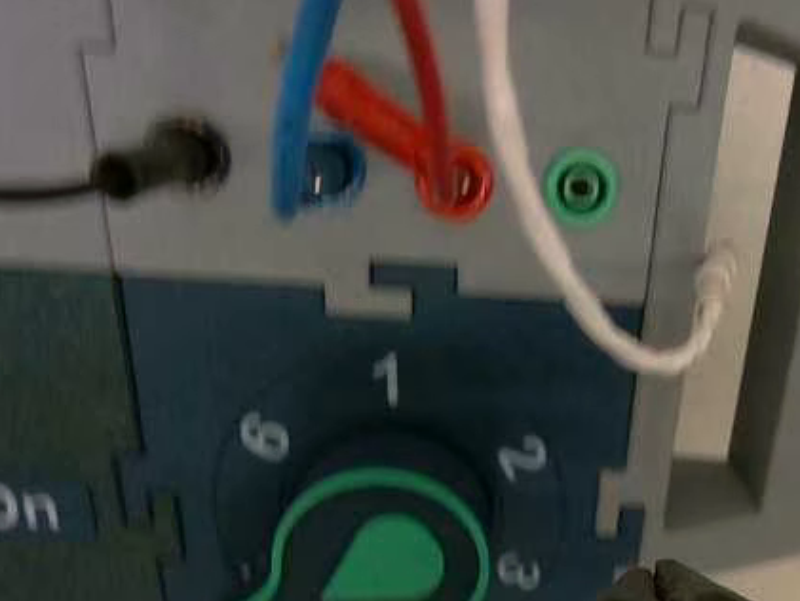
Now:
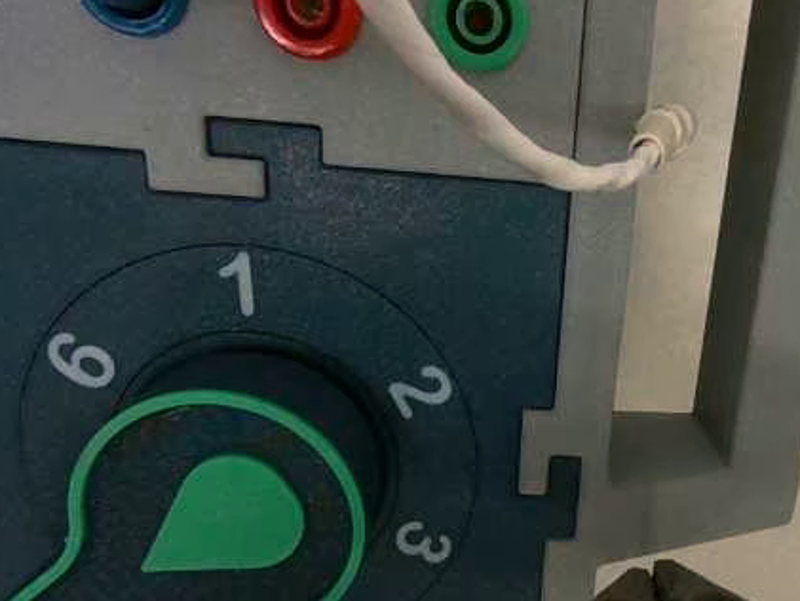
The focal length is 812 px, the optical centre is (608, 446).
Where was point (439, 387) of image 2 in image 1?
moved
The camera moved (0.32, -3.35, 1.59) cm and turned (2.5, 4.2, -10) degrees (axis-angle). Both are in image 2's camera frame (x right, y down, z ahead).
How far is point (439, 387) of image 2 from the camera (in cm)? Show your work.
Match in image 1: it moved, so can't triangulate
Depth ≈ 13.2 cm
